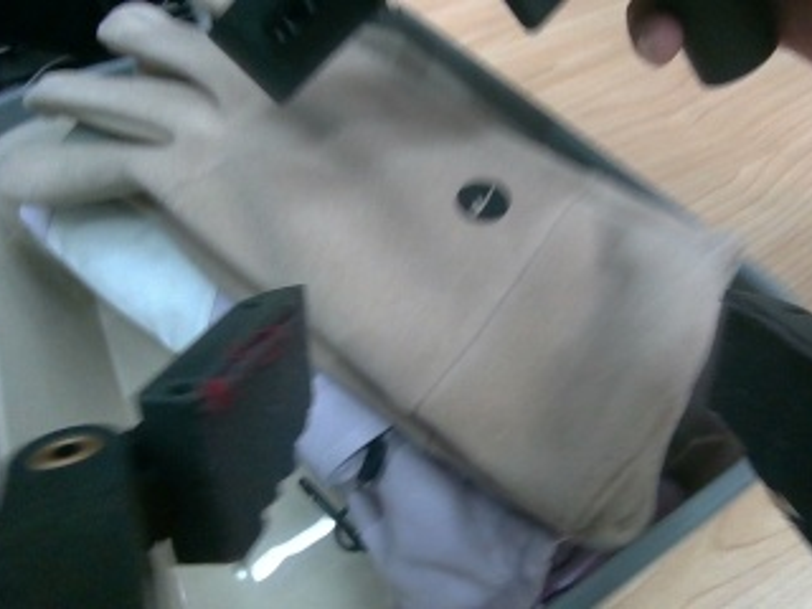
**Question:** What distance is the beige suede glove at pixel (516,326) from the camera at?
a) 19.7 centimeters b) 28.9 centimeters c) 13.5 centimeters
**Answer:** c

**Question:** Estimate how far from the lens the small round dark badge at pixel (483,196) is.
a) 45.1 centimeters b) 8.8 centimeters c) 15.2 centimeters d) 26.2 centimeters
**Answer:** c

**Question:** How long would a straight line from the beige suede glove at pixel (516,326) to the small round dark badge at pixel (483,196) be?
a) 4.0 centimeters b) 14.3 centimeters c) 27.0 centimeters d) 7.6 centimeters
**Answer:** a

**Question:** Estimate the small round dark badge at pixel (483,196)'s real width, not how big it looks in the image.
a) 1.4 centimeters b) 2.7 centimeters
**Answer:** a

